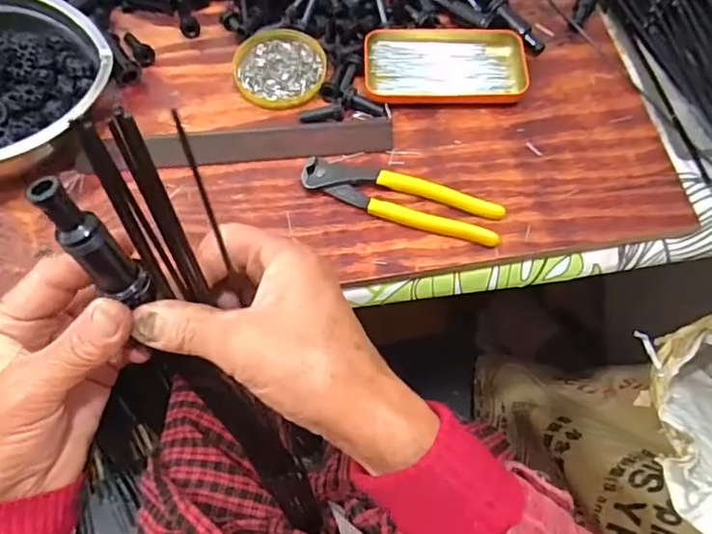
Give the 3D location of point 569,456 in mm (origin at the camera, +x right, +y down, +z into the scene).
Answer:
(286, 254, 749)

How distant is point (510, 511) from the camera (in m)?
0.255

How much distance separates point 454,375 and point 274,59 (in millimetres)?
850

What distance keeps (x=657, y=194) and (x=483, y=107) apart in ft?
0.546

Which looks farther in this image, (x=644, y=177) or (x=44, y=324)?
(x=644, y=177)

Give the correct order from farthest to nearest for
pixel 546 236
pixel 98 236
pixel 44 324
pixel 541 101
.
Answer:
pixel 541 101 > pixel 546 236 > pixel 44 324 > pixel 98 236

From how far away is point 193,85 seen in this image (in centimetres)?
52.2

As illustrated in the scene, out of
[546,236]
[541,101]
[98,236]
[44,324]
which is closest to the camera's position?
[98,236]

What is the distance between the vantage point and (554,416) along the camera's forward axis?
2.742 ft

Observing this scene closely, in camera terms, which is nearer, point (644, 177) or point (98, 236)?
point (98, 236)

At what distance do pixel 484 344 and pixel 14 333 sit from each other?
1039 mm

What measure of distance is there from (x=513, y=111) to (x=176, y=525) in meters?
0.474

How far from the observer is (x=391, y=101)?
1.650 feet

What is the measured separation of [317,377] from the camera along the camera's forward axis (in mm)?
236

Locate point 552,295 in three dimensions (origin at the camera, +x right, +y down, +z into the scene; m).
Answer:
(0.398, 0.058, 1.136)

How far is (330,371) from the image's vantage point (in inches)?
9.34

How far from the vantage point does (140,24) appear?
555mm

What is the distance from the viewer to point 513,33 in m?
0.524

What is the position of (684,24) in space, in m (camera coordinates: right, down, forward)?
(0.315, -0.232, 0.536)

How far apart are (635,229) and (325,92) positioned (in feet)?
0.954

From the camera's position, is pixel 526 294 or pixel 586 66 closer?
pixel 586 66

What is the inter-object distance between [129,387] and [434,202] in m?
0.901

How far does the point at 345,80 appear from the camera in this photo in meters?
0.513
